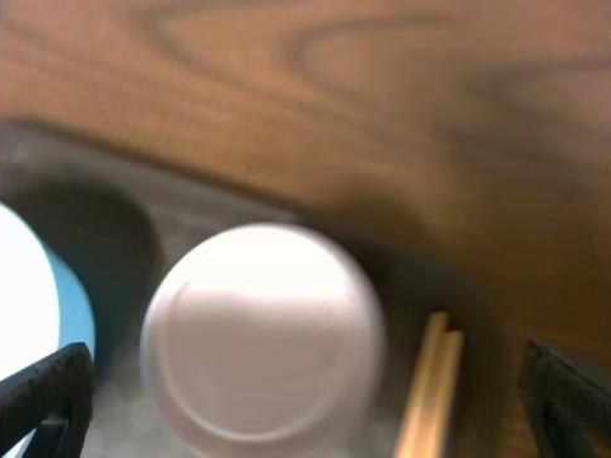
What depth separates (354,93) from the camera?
0.218 metres

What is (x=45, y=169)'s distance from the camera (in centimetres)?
21.1

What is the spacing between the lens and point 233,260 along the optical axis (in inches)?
4.02

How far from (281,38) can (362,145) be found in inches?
3.23

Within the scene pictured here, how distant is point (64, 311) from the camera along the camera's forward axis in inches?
5.91

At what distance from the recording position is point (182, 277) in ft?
0.337

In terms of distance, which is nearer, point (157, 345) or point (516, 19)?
point (157, 345)

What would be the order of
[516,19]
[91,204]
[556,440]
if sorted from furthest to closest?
[516,19] > [91,204] > [556,440]

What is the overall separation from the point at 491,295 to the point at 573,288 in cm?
3.6

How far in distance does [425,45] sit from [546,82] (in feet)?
0.216

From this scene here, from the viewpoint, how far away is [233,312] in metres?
0.098

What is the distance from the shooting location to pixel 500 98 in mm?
211

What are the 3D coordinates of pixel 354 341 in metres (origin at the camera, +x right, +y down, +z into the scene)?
(0.011, 0.026, 0.095)

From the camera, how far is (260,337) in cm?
9.6

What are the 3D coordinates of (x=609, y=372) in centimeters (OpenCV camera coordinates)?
(12.5, 5.9, 16.7)

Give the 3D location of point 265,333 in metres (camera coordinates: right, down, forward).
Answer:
(-0.009, 0.024, 0.096)

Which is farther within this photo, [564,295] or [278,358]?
[564,295]

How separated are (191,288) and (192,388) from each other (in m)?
0.023

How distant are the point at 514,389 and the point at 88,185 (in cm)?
21.7

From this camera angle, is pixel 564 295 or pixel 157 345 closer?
pixel 157 345

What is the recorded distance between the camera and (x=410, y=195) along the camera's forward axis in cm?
19.7

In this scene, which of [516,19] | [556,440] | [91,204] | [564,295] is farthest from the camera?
[516,19]

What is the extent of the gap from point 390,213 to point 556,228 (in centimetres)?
7.6
